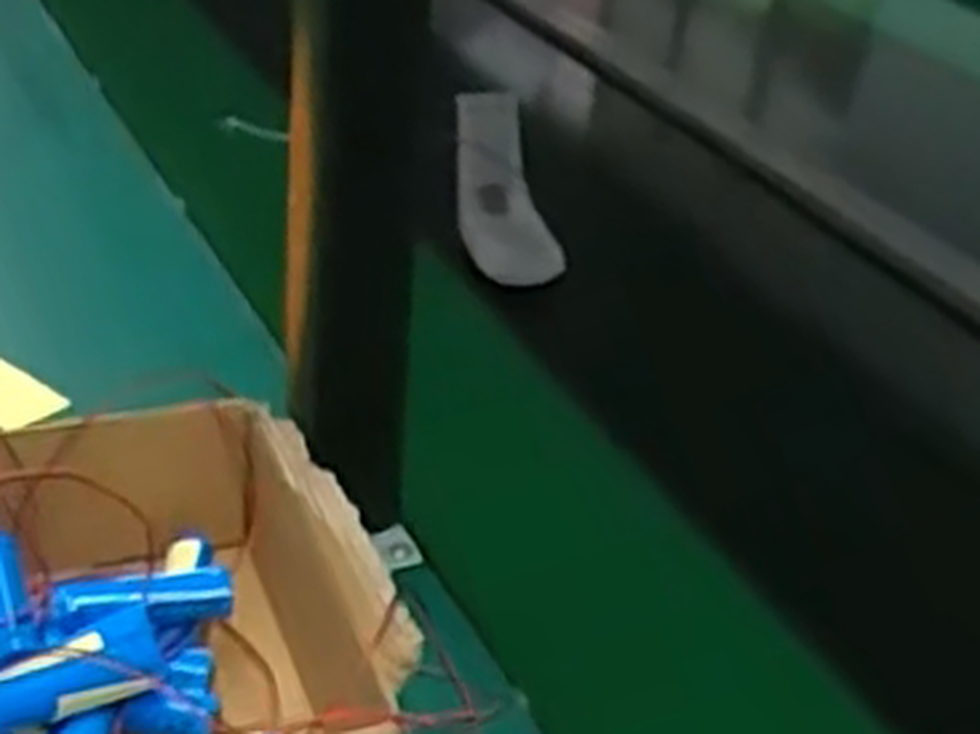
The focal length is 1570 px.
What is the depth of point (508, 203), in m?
0.987
